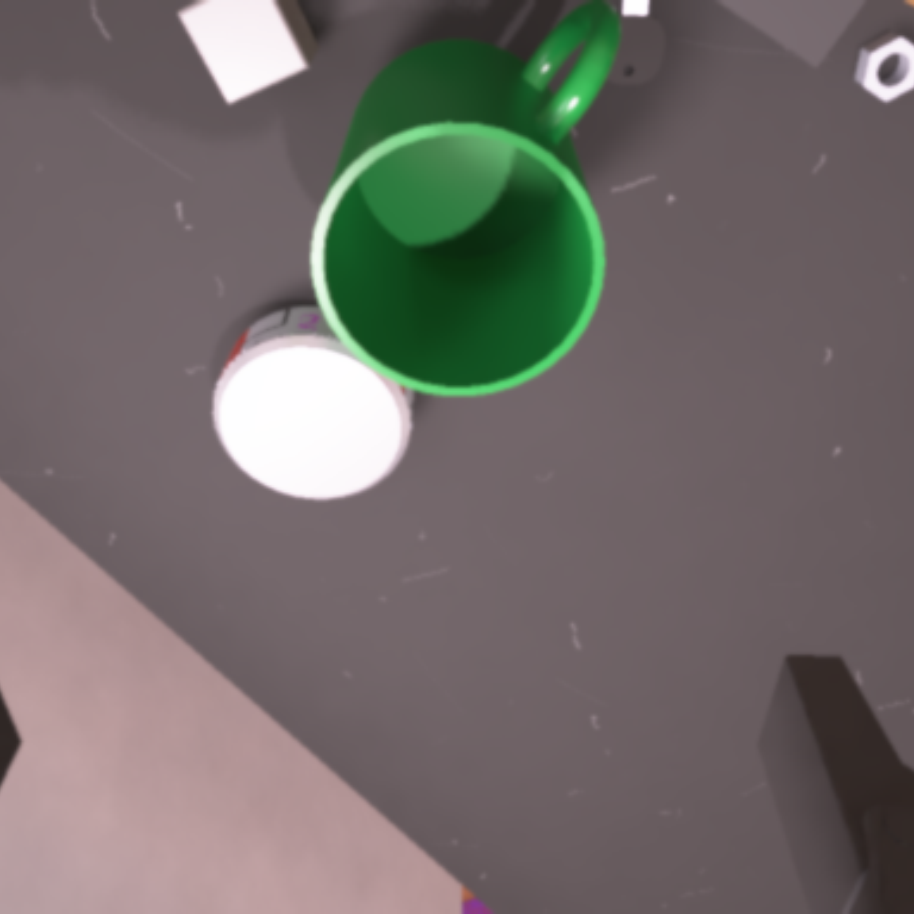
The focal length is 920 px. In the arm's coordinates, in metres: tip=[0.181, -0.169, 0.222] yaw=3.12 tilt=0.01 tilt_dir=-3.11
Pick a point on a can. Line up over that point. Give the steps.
Can: at (308, 408)
Going straight down, the gripper lands at: (435, 132)
Offset right in the image ≈ -0.055 m
Offset up in the image ≈ -0.108 m
Image right, in the arm's axes = (cos(yaw), sin(yaw)) = (cos(3.12), sin(3.12)) = (-1.000, 0.022)
Image up, in the arm's axes = (-sin(yaw), cos(yaw)) = (-0.022, -1.000)
Move = offset right · image right + offset up · image up = -0.055 · (-1.000, 0.022) + (-0.108) · (-0.022, -1.000) = (0.057, 0.107) m
Target = tip + move = (0.181, -0.169) + (0.057, 0.107) = (0.238, -0.062) m
Length of the move = √(0.057² + 0.107²) = 0.121 m
Lined up before the move (within 0.02 m)? 0.121 ≥ 0.02, so no
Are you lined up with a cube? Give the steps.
Cube: at (251, 41)
Going straight down, the gripper lands at: (435, 132)
Offset right in the image ≈ -0.062 m
Offset up in the image ≈ 0.037 m
Image right, in the arm's axes = (cos(yaw), sin(yaw)) = (cos(3.12), sin(3.12)) = (-1.000, 0.022)
Image up, in the arm's axes = (-sin(yaw), cos(yaw)) = (-0.022, -1.000)
Move = offset right · image right + offset up · image up = -0.062 · (-1.000, 0.022) + 0.037 · (-0.022, -1.000) = (0.061, -0.038) m
Target = tip + move = (0.181, -0.169) + (0.061, -0.038) = (0.242, -0.207) m
Length of the move = √(0.061² + (-0.038)²) = 0.072 m
Lined up (within 0.02 m)? 0.072 ≥ 0.02, so no
